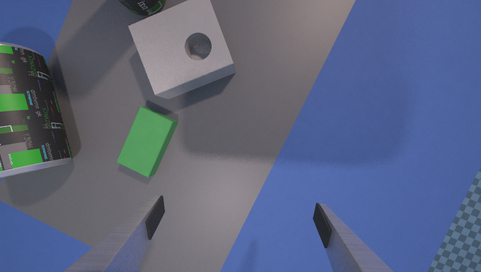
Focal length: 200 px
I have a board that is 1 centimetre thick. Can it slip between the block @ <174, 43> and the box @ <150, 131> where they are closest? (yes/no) yes
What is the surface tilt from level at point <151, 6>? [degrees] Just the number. 90
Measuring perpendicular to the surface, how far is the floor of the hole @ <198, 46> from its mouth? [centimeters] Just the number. 2
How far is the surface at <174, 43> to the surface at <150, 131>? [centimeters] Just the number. 9
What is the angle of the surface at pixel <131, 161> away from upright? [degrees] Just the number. 90
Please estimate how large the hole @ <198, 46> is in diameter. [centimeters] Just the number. 3
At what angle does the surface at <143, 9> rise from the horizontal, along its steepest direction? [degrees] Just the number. 90
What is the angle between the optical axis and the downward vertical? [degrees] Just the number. 4
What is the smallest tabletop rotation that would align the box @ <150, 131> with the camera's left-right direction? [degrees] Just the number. 65
